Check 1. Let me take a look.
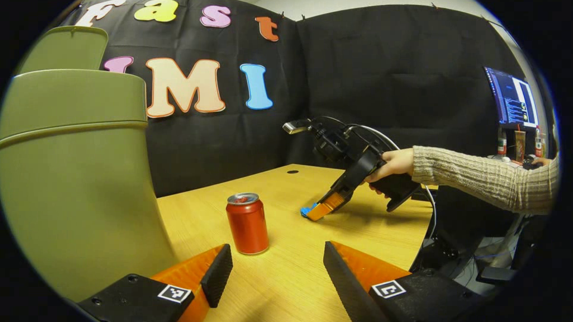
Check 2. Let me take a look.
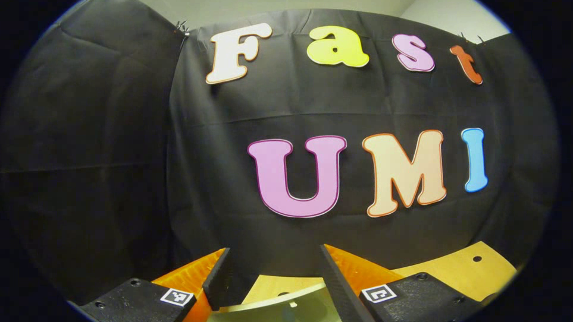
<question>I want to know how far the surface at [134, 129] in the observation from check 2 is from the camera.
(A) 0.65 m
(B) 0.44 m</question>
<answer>(B) 0.44 m</answer>
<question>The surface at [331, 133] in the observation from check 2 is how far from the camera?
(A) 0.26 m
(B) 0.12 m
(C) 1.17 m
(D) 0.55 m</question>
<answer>(D) 0.55 m</answer>
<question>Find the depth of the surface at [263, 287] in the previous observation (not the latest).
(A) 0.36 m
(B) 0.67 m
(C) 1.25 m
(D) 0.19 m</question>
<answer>(D) 0.19 m</answer>
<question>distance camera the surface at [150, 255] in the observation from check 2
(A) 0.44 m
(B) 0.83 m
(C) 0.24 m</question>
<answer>(A) 0.44 m</answer>
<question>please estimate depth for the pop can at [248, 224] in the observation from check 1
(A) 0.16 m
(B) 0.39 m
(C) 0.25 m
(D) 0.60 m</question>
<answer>(C) 0.25 m</answer>
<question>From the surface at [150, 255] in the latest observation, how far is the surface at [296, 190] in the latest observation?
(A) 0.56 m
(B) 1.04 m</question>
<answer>(A) 0.56 m</answer>
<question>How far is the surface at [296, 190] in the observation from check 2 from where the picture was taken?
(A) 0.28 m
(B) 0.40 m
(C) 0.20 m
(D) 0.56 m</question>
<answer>(D) 0.56 m</answer>
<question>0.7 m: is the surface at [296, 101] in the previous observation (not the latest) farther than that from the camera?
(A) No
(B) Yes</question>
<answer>(B) Yes</answer>
